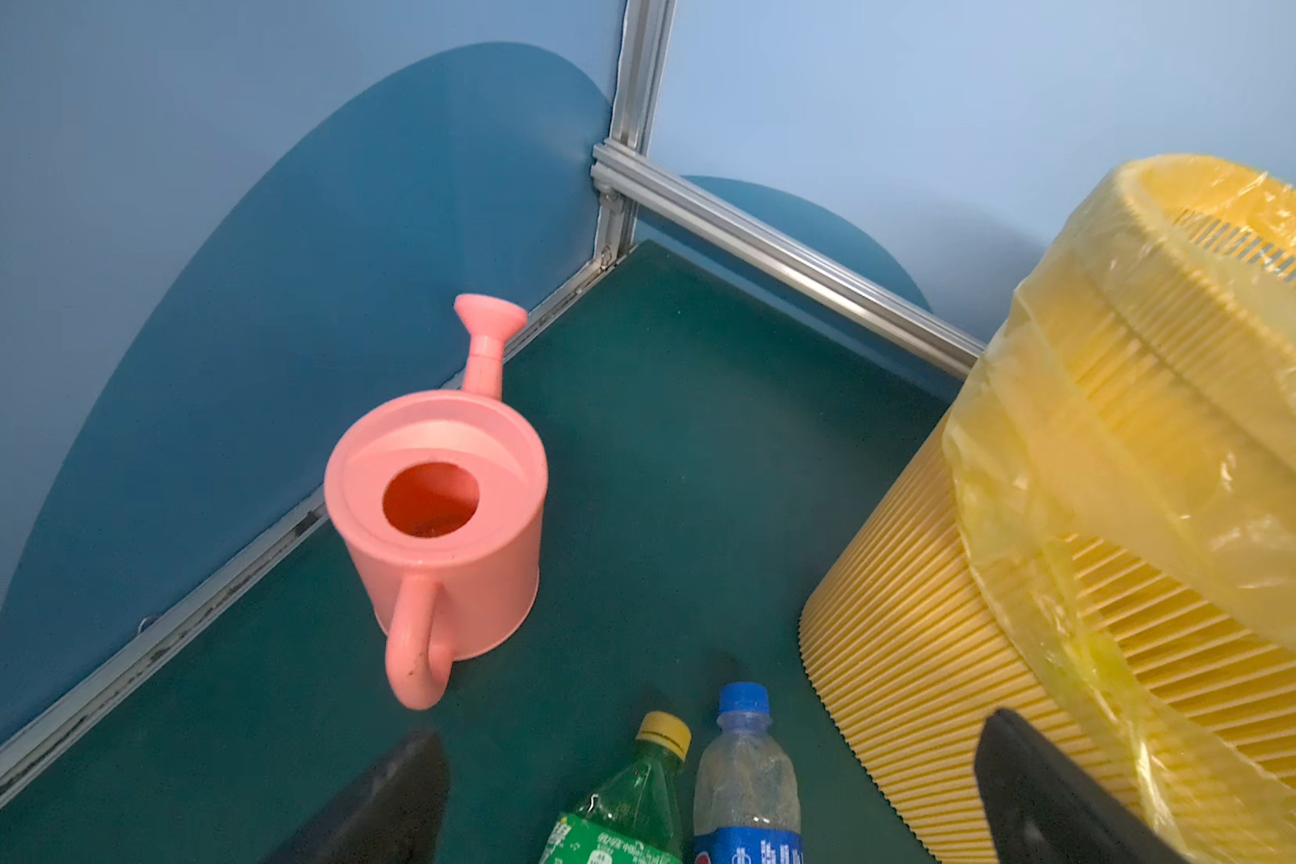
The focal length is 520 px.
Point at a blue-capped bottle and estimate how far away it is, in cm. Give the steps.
Position in the image: (746, 779)
Edge pixels: (697, 772), (796, 772)
Size in pixels = 796 - 697 = 99 px
True size ≈ 5.4 cm
Distance from the camera = focal length * true size / size in pixels = 520 * 5.4 / 99 = 28.4 cm
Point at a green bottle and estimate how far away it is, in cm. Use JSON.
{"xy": [638, 804], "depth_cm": 26.5}
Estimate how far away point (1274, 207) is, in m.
0.254
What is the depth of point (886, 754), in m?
0.312
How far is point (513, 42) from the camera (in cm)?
35.9
